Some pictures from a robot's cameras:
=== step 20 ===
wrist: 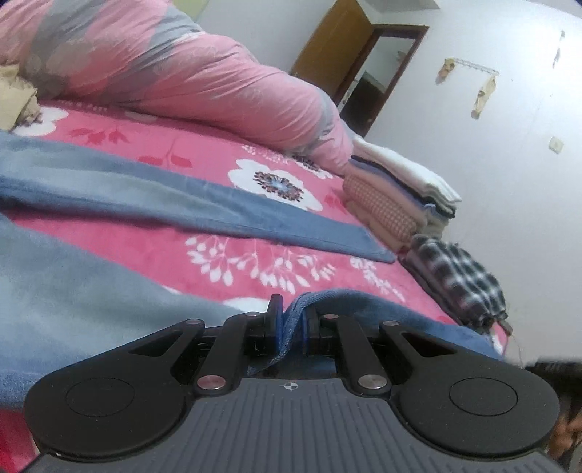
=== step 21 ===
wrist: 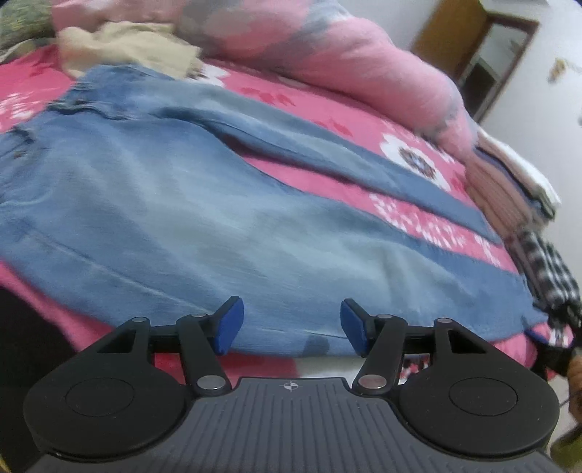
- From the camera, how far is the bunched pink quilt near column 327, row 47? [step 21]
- 55.7 cm.
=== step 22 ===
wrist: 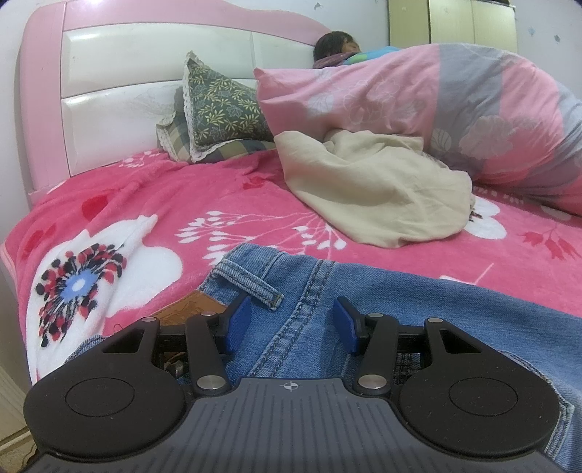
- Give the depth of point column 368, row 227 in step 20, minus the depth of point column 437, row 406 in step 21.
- 67.7 cm.
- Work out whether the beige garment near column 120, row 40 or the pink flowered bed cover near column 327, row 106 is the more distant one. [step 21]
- The pink flowered bed cover.
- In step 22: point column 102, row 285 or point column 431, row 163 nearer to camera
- Point column 102, row 285.
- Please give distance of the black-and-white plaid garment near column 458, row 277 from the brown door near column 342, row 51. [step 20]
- 253.3 cm.
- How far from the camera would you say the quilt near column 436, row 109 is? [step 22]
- 39.0 cm.
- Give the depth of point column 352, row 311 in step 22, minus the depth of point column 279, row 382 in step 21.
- 5.1 cm.
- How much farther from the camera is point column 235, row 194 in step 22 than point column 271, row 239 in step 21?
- 17.4 cm.
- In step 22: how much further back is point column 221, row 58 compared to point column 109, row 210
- 39.1 cm.
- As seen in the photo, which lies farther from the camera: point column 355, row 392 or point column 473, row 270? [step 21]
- Point column 473, row 270.
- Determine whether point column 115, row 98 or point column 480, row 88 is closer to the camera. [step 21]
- Point column 115, row 98.
